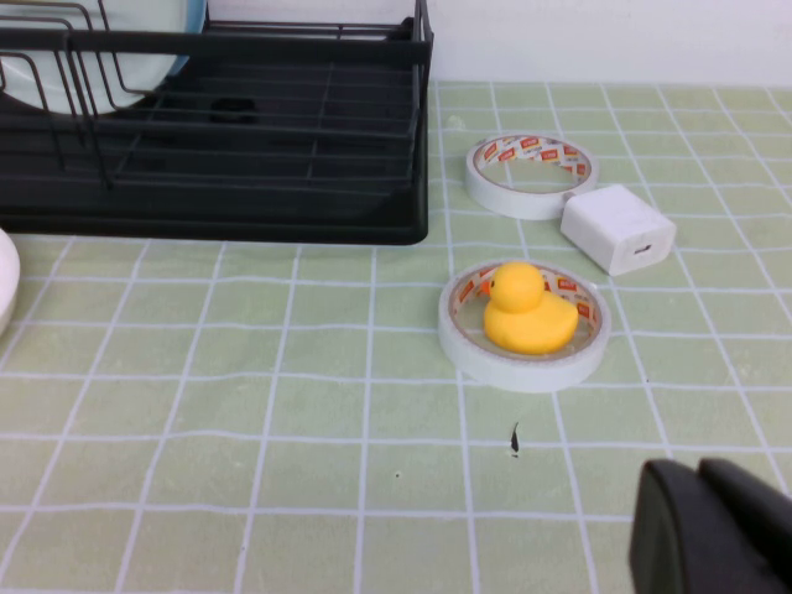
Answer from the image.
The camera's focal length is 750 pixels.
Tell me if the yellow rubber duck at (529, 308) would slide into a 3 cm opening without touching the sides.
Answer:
no
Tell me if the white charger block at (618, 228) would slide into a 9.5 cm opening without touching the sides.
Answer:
yes
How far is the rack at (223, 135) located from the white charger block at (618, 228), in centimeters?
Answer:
about 27.5 cm
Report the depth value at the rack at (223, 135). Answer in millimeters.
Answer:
about 528 mm
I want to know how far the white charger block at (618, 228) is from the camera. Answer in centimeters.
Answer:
about 45.7 cm
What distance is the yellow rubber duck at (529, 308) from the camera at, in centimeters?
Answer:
about 40.7 cm
